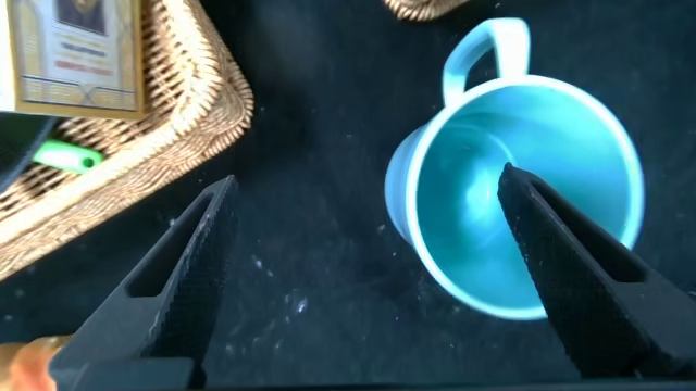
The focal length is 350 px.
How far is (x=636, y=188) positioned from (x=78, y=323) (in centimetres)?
28.8

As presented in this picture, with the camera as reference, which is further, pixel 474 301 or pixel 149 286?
pixel 474 301

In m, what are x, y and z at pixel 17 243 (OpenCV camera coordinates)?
(-0.159, 0.025, 0.171)

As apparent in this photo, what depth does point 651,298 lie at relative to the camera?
6.8 centimetres

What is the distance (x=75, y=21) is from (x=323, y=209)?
14.9 centimetres

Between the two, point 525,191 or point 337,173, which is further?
point 337,173

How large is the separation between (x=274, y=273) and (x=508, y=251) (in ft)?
0.425

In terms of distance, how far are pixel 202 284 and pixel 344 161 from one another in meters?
0.133

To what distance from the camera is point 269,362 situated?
21.4 centimetres

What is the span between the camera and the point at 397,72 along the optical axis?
0.683ft

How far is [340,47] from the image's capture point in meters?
0.208

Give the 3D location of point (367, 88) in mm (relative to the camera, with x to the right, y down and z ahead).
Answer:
(15, -63, 208)

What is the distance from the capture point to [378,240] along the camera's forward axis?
8.34 inches

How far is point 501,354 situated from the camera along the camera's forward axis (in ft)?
0.705

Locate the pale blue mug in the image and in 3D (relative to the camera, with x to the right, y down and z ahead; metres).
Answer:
(462, 206), at (0.070, 0.008, 0.203)

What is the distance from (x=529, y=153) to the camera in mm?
166

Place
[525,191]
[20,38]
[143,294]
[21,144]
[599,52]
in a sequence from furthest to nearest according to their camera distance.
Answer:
[599,52]
[21,144]
[20,38]
[525,191]
[143,294]

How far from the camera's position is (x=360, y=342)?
21.4 cm
